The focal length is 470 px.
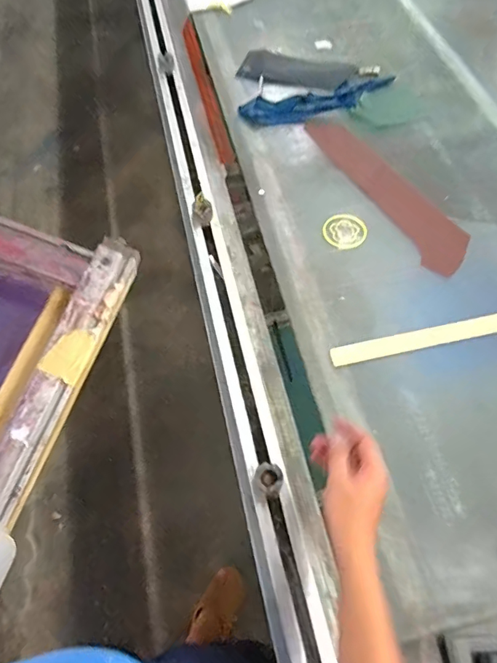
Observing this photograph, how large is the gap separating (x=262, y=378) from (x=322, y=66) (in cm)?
80.2

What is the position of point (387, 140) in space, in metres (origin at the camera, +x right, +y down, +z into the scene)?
(0.295, -0.404, 0.992)

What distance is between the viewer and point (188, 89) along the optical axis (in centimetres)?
107.6

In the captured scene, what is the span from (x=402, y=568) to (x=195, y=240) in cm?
60.3

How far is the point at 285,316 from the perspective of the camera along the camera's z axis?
30.96 inches

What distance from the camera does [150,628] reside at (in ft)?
3.890

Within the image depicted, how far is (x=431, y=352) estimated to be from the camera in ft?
2.430

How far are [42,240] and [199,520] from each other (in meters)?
1.046

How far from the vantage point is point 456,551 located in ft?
1.979

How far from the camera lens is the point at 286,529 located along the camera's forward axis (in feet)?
1.981

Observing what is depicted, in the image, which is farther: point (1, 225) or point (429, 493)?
point (429, 493)

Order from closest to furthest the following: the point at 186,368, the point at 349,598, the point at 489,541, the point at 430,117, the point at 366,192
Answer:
1. the point at 349,598
2. the point at 489,541
3. the point at 366,192
4. the point at 430,117
5. the point at 186,368

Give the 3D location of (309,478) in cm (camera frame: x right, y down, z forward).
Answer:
(8.4, 20.4, 64.9)

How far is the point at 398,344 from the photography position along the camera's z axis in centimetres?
75.2

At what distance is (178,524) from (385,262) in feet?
3.059

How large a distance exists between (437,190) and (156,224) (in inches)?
45.10

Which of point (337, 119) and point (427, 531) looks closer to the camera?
point (427, 531)

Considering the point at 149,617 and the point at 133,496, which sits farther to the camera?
the point at 133,496

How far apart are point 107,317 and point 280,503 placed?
34.5 centimetres

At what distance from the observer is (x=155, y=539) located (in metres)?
1.314

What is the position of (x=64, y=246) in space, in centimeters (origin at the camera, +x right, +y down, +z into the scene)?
(-18.4, -8.5, 46.9)

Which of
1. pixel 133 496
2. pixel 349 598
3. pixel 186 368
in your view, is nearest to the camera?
pixel 349 598

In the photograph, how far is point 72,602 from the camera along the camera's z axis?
125.9cm
